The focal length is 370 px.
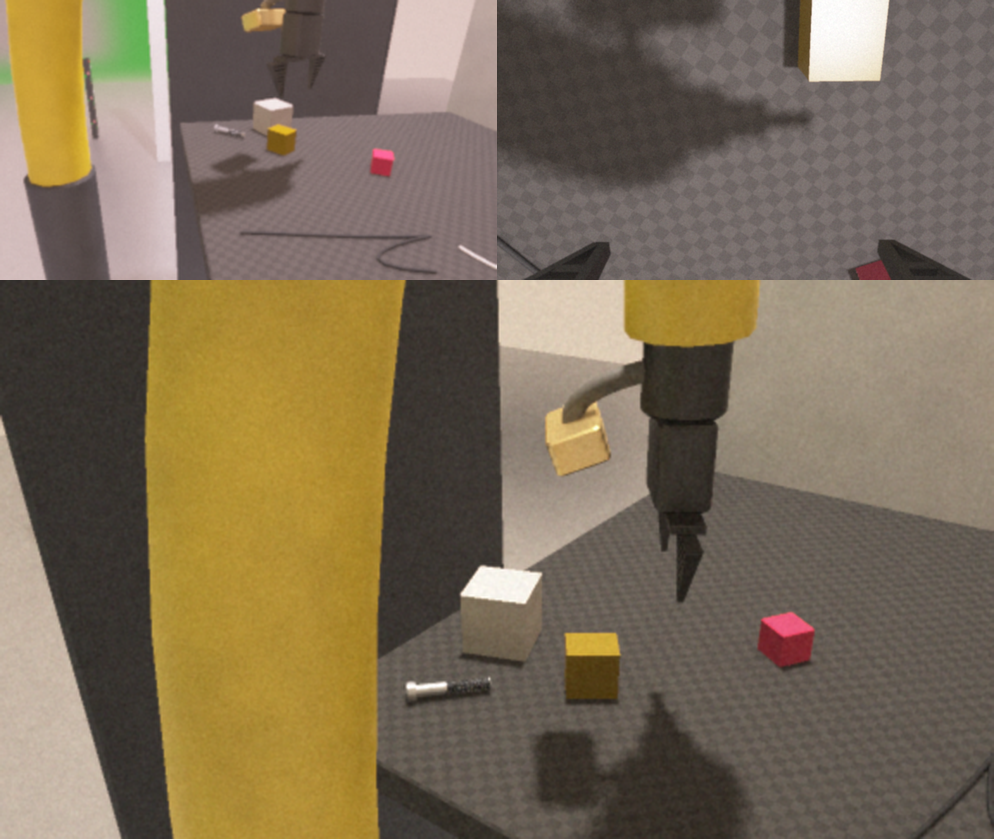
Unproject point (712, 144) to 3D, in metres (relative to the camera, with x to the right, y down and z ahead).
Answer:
(-0.020, 0.003, 0.224)

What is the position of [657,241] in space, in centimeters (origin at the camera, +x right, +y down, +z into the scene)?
(-5.9, 6.8, 24.7)

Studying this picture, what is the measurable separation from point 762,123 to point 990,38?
0.132 metres

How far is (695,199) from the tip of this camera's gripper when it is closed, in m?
0.139

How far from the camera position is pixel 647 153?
0.226 meters

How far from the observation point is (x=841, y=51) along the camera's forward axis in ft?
0.543

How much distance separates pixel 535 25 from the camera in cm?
20.1

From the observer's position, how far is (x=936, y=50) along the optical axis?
20.4 cm

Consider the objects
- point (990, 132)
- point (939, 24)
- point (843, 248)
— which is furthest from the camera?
point (843, 248)

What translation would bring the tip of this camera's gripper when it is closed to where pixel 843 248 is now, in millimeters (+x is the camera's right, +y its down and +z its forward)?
(66, 44, 148)

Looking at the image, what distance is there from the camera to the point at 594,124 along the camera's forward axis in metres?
0.220

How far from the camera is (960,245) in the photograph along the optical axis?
0.247m

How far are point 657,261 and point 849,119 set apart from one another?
0.157m

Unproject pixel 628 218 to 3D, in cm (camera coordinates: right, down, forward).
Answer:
(-7.6, 5.1, 24.1)

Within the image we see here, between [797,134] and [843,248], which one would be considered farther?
[843,248]

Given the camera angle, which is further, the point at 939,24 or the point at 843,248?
the point at 843,248

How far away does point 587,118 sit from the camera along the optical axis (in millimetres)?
218

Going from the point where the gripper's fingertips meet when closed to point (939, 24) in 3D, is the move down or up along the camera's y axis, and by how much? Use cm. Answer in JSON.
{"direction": "up", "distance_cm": 9.1}

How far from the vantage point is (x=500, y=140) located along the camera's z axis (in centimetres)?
22.3

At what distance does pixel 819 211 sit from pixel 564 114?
0.167m

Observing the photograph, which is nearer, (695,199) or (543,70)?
(543,70)

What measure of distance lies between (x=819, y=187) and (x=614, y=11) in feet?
0.512

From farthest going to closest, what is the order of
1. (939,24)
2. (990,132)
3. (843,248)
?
(843,248) > (990,132) > (939,24)

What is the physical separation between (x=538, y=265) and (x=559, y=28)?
6.34 inches

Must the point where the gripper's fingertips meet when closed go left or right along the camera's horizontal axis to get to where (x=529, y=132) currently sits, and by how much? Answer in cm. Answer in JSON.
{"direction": "left", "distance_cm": 12.8}

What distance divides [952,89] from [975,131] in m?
0.031

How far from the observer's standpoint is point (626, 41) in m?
0.203
